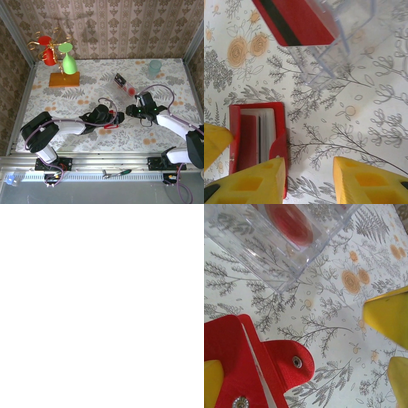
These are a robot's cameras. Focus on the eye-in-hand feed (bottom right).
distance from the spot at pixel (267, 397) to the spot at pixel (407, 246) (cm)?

Roughly 49.8 centimetres

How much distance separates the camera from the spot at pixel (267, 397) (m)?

Roughly 0.131 metres

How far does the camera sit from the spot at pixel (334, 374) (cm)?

Roughly 18.5 centimetres

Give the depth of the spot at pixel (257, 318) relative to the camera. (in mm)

Roughly 155 millimetres

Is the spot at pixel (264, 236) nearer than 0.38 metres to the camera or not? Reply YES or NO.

YES

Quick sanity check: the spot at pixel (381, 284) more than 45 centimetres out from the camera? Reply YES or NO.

NO

